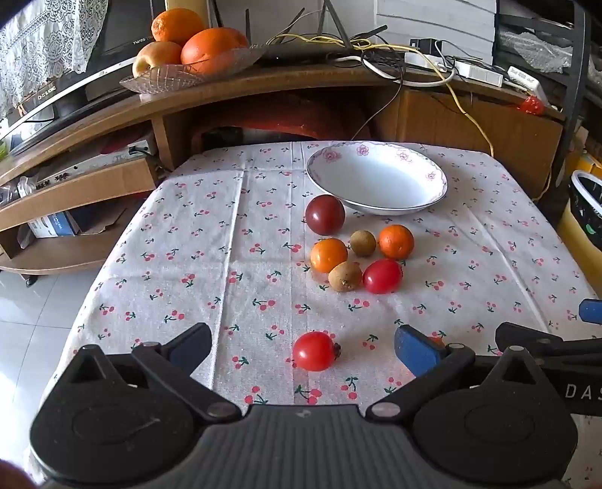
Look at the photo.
Question: What's the z-distance of pixel <286, 391> from the camera, in cm? Answer in a sentence.
Answer: Pixel <286, 391> sits 17.9 cm from the camera.

Question: What's the z-distance of pixel <221, 296> from the camera, in cm? Answer in a sentence.
Answer: Pixel <221, 296> sits 23.9 cm from the camera.

Question: For pixel <466, 166> and pixel <247, 302>, whose distance to the camera is larger? Answer in a sentence.
Answer: Between pixel <466, 166> and pixel <247, 302>, the greater distance from the camera belongs to pixel <466, 166>.

Question: How far does the camera sit from pixel <248, 153>, in cm? Answer in a sentence.
Answer: As far as I can tell, pixel <248, 153> is 44.3 cm from the camera.

Question: I want to know how far pixel <506, 188> is from the camera. I need it in cm. Answer in a sentence.
Answer: Along the camera's viewing axis, pixel <506, 188> is 35.4 cm out.

Question: Given 20 cm, is pixel <116, 128> nearer the camera than that?
Answer: No.

Question: Next, the distance between pixel <248, 153> and pixel <116, 128>. I need it in cm. Answer in a sentence.
Answer: From pixel <248, 153> to pixel <116, 128> it is 23.7 cm.

Question: how far is it pixel <221, 296> to pixel <247, 302>
I need it in cm. Answer in a sentence.
Answer: Pixel <221, 296> and pixel <247, 302> sit about 2.5 cm from each other.

